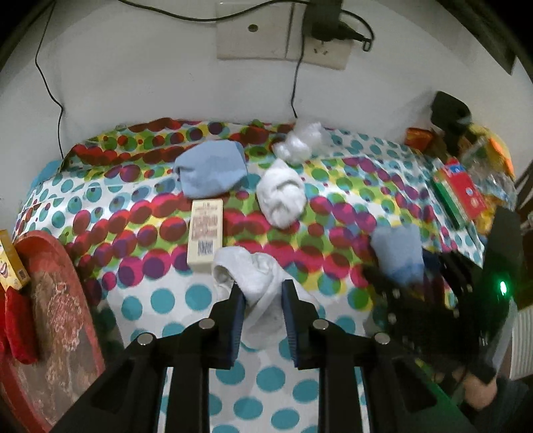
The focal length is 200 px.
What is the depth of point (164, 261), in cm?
17.6
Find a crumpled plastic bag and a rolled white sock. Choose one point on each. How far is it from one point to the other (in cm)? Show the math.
Crumpled plastic bag: pixel (299, 142), depth ≈ 21.9 cm
Rolled white sock: pixel (281, 197), depth ≈ 18.3 cm
Offset across the image ≈ 7.6 cm
Depth offset = 21.9 - 18.3 = 3.6 cm
Distance = √(offset across the image² + depth offset²) = √(7.6² + 3.6²) = 8.4 cm
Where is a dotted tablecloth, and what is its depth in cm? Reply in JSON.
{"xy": [160, 299], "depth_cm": 15.8}
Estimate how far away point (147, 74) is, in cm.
17.1
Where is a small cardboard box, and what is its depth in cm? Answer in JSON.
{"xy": [205, 233], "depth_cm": 16.3}
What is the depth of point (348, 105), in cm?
25.5
